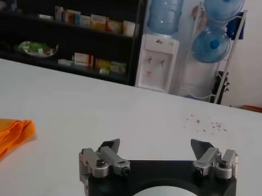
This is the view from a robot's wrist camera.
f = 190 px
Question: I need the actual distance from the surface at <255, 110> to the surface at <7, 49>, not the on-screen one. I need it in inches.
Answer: About 103.4 in.

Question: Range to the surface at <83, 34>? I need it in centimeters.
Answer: About 191.7 cm.

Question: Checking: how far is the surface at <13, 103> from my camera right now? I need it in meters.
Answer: About 0.449 m.

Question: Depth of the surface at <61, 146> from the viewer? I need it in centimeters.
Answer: About 33.9 cm.

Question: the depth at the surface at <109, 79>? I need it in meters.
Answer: About 1.842 m.

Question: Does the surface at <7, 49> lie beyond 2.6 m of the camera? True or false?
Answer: False.

